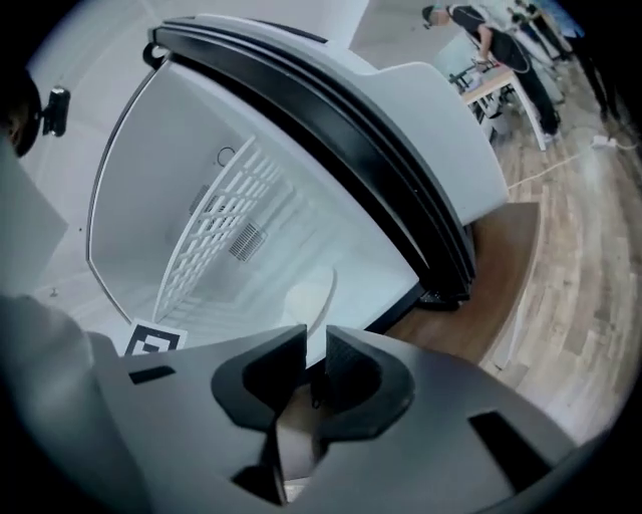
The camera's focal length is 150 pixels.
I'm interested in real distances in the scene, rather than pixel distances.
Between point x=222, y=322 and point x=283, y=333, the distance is 32.6 centimetres.
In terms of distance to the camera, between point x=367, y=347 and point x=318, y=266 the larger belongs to point x=318, y=266.
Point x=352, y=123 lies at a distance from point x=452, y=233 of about 10.2 centimetres.
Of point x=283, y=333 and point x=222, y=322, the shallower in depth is point x=283, y=333.
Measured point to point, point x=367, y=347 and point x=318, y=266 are 28.4 centimetres apart.
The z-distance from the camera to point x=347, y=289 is 22.0 centimetres.
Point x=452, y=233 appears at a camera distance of 9.1 centimetres.
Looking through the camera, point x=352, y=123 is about 7.1 centimetres away.
